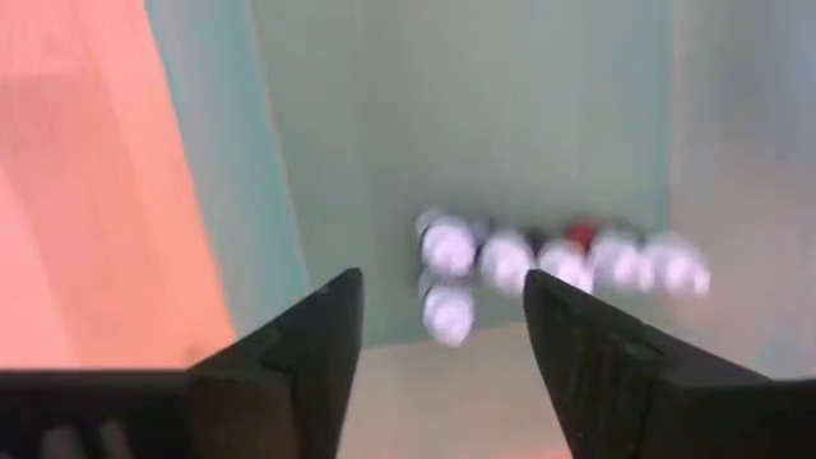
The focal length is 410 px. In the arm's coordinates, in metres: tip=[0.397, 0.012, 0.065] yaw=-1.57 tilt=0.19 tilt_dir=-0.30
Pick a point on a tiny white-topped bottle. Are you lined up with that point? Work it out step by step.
Tiny white-topped bottle: at (446, 236)
Going straight down, the gripper lands at: (430, 258)
Offset right in the picture ≈ 0.006 m
Offset up in the picture ≈ 0.009 m
Picture right, in the arm's axes = (cos(yaw), sin(yaw)) = (cos(-1.57), sin(-1.57)) = (0.001, -1.000)
Picture up, in the arm's axes = (-sin(yaw), cos(yaw)) = (1.000, 0.001)
Move = offset right * picture right + offset up * picture up = 0.006 * (0.001, -1.000) + 0.009 * (1.000, 0.001) = (0.009, -0.006) m
Target = tip + move = (0.397, 0.012) + (0.009, -0.006) = (0.406, 0.006) m
Length of the move = sqrt(0.009^2 + (-0.006)^2) = 0.011 m
Lined up (within 0.02 m)? 0.011 < 0.02, so yes
